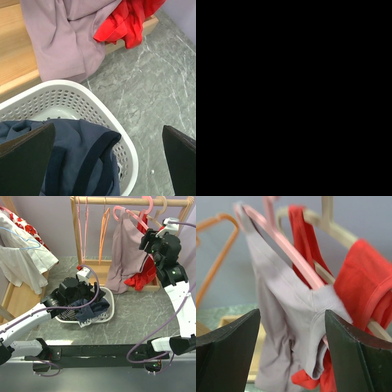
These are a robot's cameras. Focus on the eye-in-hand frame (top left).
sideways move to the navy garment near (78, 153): left: 4.6 centimeters
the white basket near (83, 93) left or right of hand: left
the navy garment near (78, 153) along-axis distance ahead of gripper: 3.4 centimeters
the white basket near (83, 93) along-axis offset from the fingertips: 15.8 centimeters
